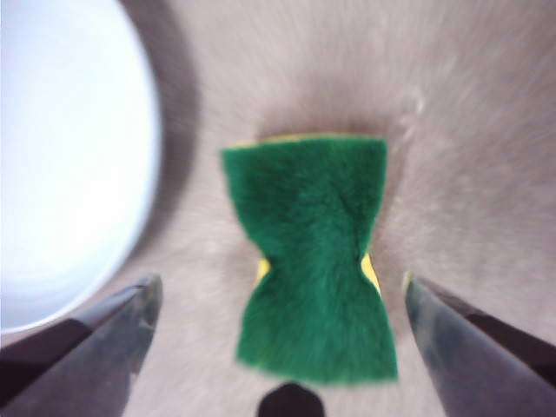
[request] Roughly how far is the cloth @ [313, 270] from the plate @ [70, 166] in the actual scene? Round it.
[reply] The distance is about 6 in.
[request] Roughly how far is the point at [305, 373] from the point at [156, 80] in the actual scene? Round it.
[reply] The distance is about 6 in.
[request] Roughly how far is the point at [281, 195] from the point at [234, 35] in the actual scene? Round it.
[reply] The distance is about 4 in.
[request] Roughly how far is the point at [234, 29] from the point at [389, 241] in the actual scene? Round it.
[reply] The distance is about 5 in.
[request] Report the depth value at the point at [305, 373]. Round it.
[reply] I'd say 6 in.
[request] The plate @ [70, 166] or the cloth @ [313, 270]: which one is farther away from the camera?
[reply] The plate is farther.
